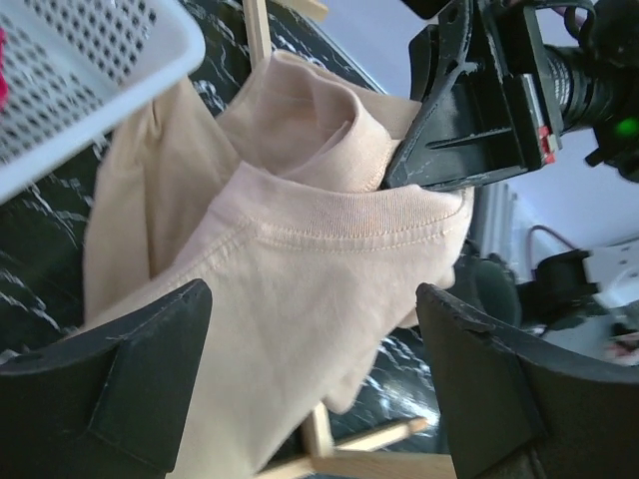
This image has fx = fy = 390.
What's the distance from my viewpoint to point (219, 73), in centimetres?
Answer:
About 44.6cm from the camera.
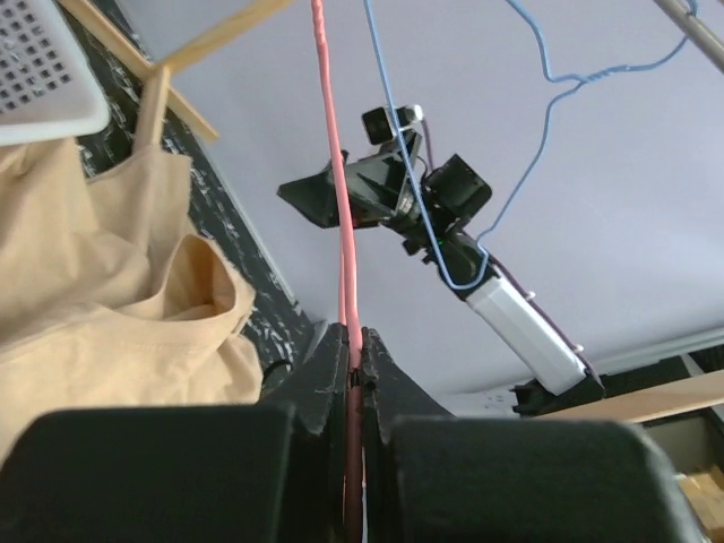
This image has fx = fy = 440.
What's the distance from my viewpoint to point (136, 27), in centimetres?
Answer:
About 71.5cm from the camera.
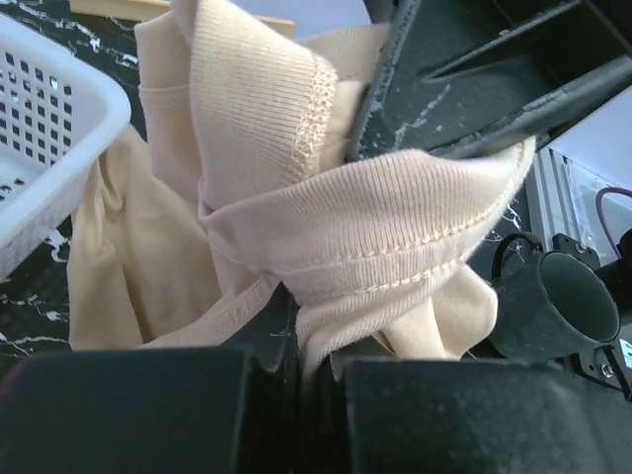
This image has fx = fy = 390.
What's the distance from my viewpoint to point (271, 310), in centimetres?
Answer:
About 10.2cm from the camera.
